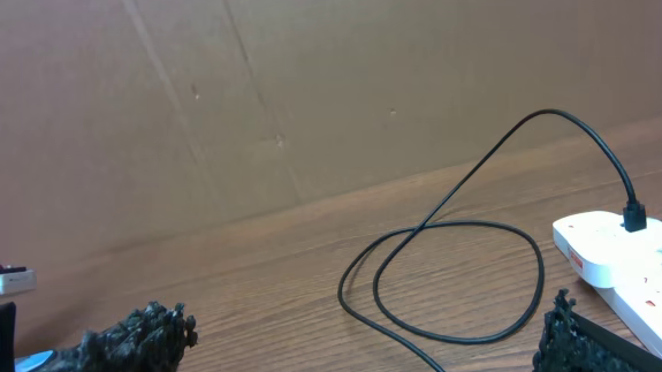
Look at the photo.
Is the black plug at pixel (636, 217) on the left or right of the gripper as seen in the photo?

Right.

In gripper-forward terms, how far away is the black plug at pixel (636, 217) from the tips?

~0.205 m.

